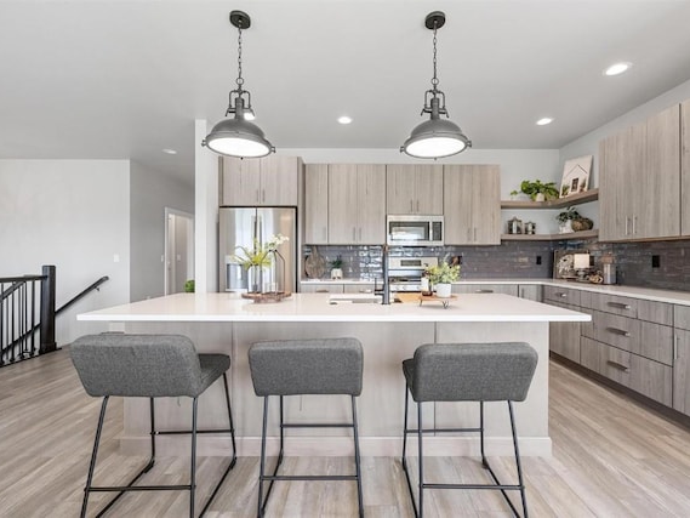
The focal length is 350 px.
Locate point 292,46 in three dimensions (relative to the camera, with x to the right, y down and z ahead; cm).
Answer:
(-35, -144, 236)

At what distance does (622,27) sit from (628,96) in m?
1.27

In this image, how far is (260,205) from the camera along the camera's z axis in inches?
162

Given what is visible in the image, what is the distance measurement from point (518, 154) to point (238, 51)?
12.4ft

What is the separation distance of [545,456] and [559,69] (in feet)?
8.87

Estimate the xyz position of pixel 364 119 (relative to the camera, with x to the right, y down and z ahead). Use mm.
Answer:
(204, -1447, 3600)

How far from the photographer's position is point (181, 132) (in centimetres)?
400

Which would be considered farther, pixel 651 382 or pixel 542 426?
pixel 651 382

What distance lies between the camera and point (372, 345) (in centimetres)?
202

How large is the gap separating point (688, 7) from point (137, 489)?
383 cm

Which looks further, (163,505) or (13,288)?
(13,288)

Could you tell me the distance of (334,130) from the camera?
12.9 ft

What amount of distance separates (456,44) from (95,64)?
2.60 metres

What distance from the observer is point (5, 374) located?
3.56m

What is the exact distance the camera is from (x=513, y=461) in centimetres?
194

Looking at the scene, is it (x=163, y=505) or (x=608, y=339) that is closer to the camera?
(x=163, y=505)

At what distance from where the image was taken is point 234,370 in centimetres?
204

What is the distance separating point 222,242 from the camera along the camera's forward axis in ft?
13.0

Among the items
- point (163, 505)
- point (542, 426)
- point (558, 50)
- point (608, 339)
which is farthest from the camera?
point (608, 339)

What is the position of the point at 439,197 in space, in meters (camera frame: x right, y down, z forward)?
(1.19, -0.78, 4.34)

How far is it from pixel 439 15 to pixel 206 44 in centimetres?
151

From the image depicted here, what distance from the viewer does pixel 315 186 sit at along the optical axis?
14.4ft

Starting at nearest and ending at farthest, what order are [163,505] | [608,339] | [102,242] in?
[163,505] → [608,339] → [102,242]
